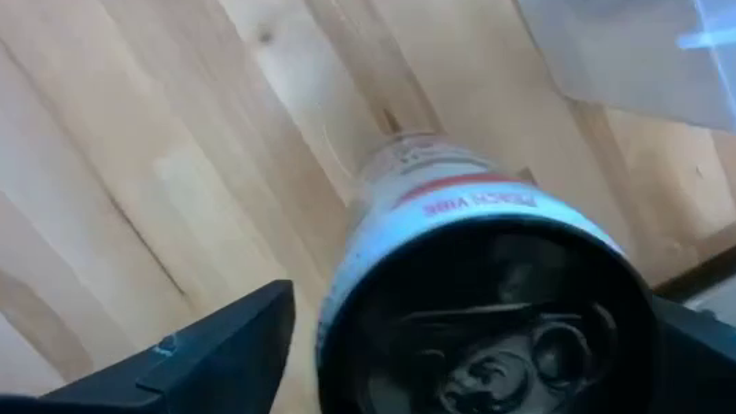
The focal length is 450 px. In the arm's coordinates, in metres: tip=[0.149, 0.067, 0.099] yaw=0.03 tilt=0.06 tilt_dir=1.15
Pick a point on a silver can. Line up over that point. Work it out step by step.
Silver can: pixel (487, 305)
Where the gripper would land: (451, 302)
Gap right in the picture ~ 0.003 m
Gap up in the picture ~ 0.012 m
Picture right, in the arm's axes = (cos(yaw), sin(yaw)) = (cos(0.03), sin(0.03)) = (1.000, 0.030)
Picture up, in the arm's axes = (-sin(yaw), cos(yaw)) = (-0.030, 1.000)
Move = gap right * picture right + gap up * picture up = 0.003 * (1.000, 0.030) + 0.012 * (-0.030, 1.000) = (0.003, 0.012) m
Goal = tip + move = (0.149, 0.067) + (0.003, 0.012) = (0.152, 0.079) m
Length of the move = sqrt(0.003**2 + 0.012**2) = 0.012 m
Lined up before the move (within 0.02 m)? 0.012 < 0.02, so yes
